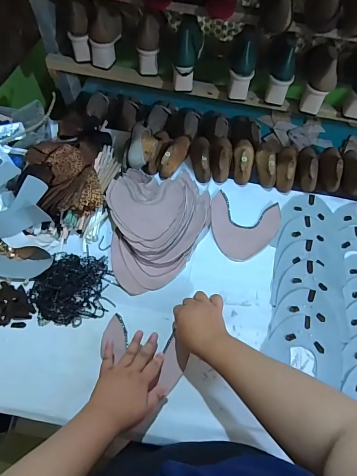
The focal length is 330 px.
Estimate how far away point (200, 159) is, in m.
0.808
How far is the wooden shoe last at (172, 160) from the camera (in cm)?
83.0
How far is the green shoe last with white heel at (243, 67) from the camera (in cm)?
76.2
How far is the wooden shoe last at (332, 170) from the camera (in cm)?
83.1
